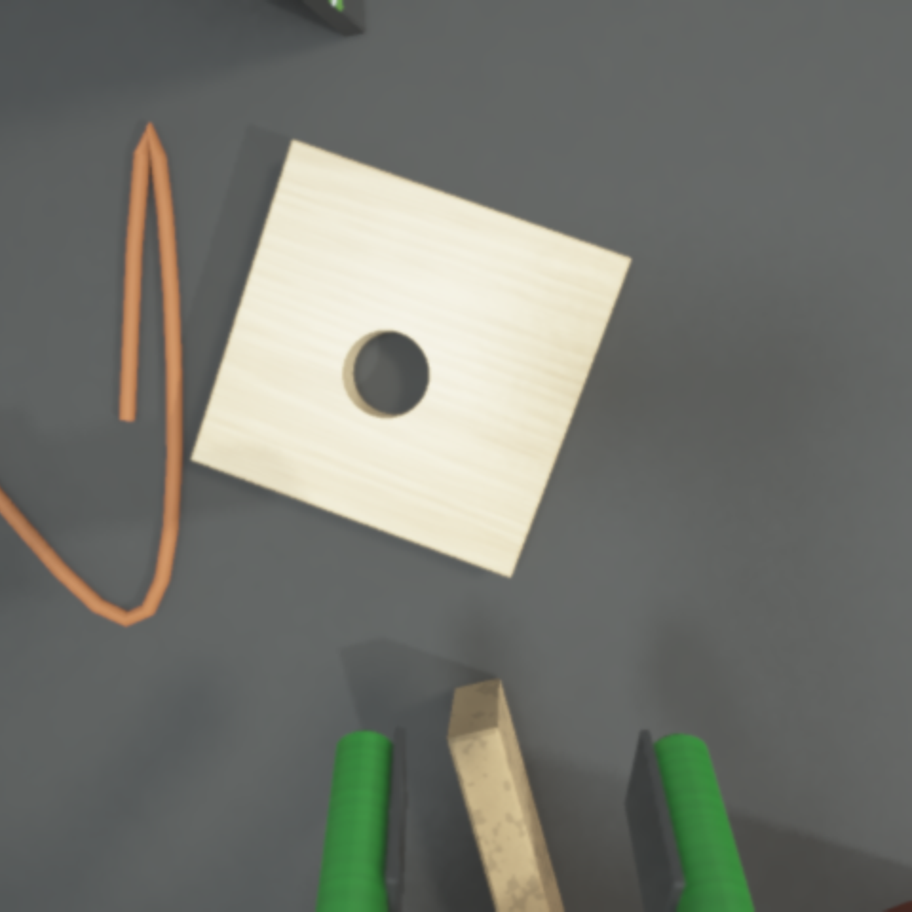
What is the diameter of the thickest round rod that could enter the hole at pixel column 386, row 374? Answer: 1.8 cm
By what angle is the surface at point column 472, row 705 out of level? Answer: 90 degrees
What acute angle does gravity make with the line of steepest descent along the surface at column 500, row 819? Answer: 90 degrees
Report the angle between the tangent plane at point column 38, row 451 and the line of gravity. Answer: 90 degrees
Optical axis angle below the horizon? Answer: 82 degrees
